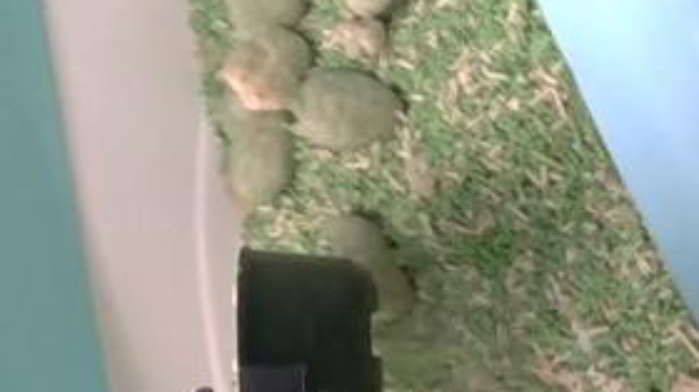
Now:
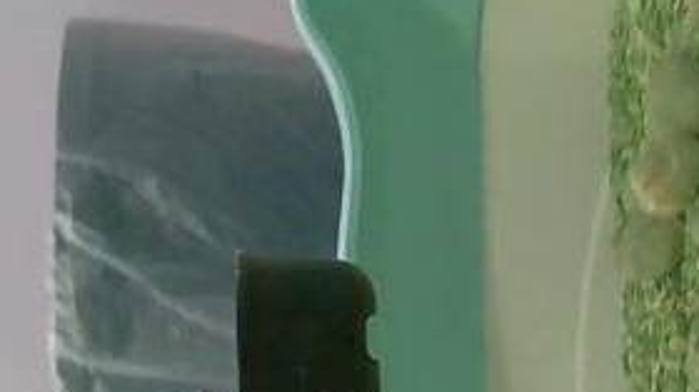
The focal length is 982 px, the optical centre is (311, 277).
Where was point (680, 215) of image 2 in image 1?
[286, 115]
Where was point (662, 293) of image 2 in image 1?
[282, 215]
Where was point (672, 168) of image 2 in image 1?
[270, 58]
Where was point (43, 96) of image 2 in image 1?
out of view
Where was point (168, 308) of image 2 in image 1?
out of view
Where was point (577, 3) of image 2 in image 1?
out of view
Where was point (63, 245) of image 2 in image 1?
out of view
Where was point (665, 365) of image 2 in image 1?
hidden
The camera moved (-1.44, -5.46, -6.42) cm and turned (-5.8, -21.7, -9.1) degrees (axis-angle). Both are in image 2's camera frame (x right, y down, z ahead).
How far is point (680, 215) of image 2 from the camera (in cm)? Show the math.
Same point in image 1: (286, 115)
Lens distortion: small
Corrected for the turn = (286, 115) rotated by (5.8, 21.7, 9.1) degrees = (714, 24)
Parallax in y = 24 - 215 = -191 px
Pixels from centre = 24 - 277 = -253 px
Depth = (focal length * move down - pixels from centre * move ahead) / parallax = (982 * (-5.46) - (-253) * (-6.42)) / (-191) = (-5361.72 - 1624.26) / (-191) = -6985.98 / (-191) = 36.6 cm
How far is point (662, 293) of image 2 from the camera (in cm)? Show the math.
Same point in image 1: (282, 215)
Lens distortion: small
Corrected for the turn = (282, 215) rotated by (5.8, 21.7, 9.1) degrees = (689, 133)
Parallax in y = 133 - 293 = -160 px
Pixels from centre = 133 - 277 = -144 px
Depth = (focal length * move down - pixels from centre * move ahead) / parallax = (982 * (-5.46) - (-144) * (-6.42)) / (-160) = (-5361.72 - 924.48) / (-160) = -6286.2 / (-160) = 39.3 cm
